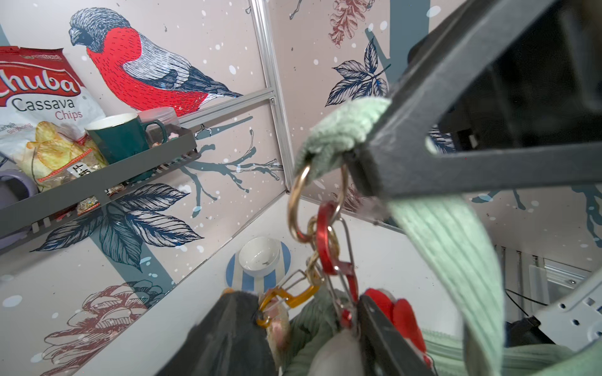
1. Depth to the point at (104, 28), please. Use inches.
Around 18.1in.
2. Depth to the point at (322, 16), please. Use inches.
Around 23.3in.
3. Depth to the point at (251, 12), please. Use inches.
Around 27.5in.
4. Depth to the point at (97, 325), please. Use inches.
Around 21.6in.
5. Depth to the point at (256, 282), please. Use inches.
Around 23.7in.
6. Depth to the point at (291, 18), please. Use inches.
Around 25.6in.
